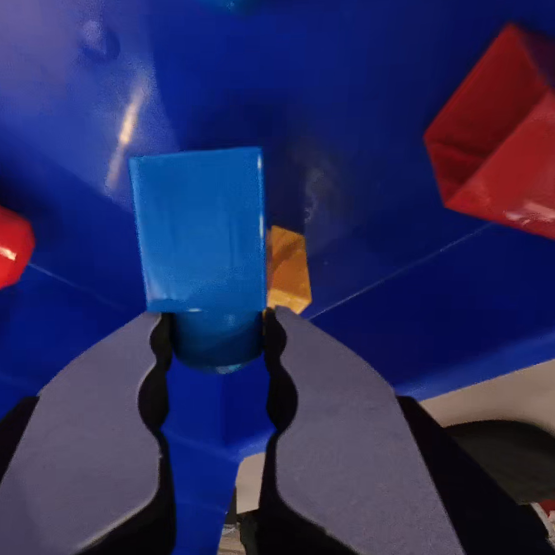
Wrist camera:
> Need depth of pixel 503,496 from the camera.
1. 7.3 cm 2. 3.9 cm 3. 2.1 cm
1
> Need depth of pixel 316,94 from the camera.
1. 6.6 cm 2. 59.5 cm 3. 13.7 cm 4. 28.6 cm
3
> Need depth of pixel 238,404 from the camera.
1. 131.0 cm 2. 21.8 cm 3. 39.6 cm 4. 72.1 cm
2
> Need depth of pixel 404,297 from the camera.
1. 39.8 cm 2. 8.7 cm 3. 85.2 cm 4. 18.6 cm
4
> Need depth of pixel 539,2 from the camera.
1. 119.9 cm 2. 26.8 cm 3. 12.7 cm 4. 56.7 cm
3
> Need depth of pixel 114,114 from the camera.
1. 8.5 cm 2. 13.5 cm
2
